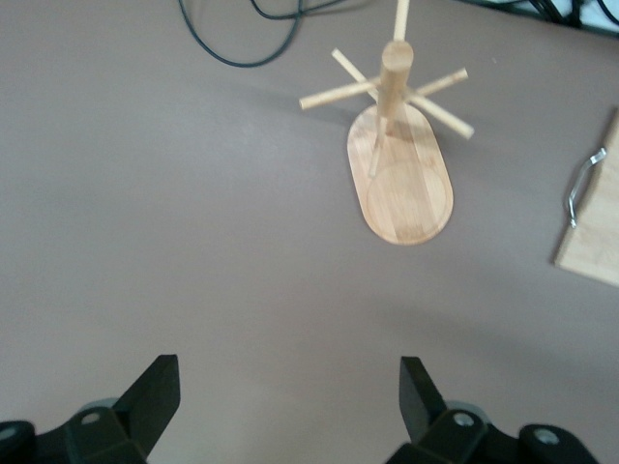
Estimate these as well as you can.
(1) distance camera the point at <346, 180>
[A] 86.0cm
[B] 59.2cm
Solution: [B] 59.2cm
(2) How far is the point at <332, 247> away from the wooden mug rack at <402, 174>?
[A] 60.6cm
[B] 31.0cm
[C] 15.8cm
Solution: [C] 15.8cm
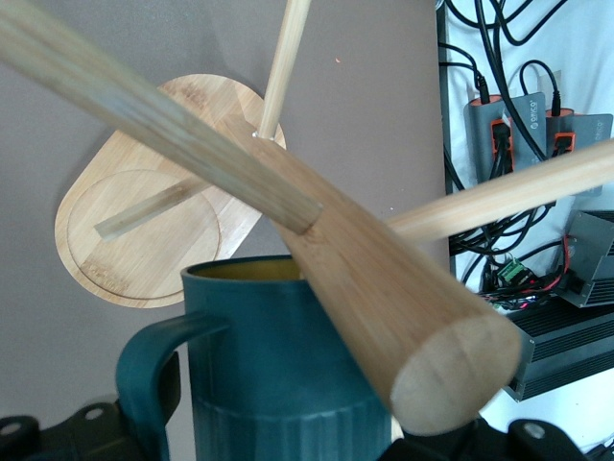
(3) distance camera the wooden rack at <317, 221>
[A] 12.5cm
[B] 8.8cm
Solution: [B] 8.8cm
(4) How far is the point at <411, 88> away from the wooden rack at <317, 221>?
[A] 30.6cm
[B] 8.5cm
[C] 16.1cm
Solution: [A] 30.6cm
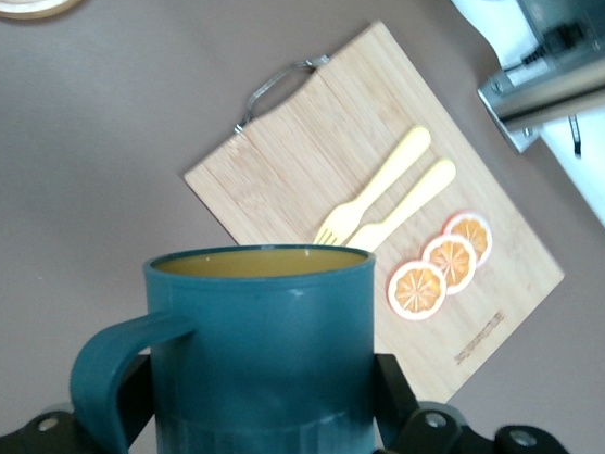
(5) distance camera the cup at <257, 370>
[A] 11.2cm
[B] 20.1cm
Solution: [A] 11.2cm
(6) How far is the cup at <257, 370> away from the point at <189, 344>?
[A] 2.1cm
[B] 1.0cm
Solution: [A] 2.1cm
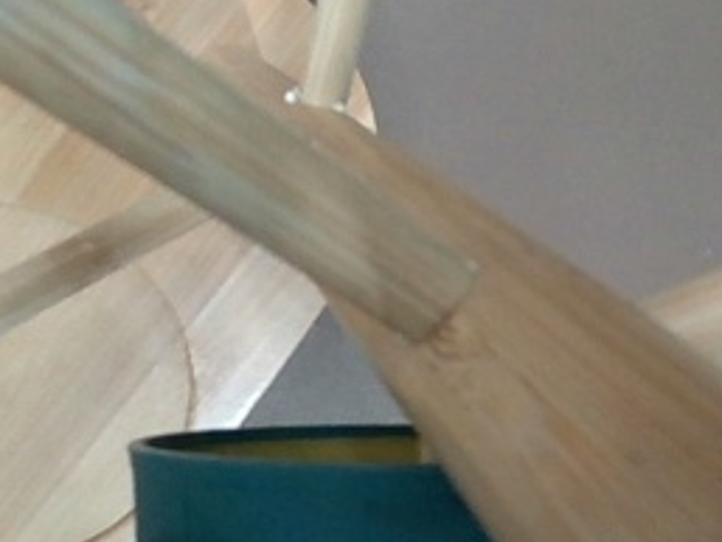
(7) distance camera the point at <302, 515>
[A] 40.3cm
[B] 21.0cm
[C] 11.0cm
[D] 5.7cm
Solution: [C] 11.0cm
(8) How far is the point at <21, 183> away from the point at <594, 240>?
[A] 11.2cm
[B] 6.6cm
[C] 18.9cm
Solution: [C] 18.9cm
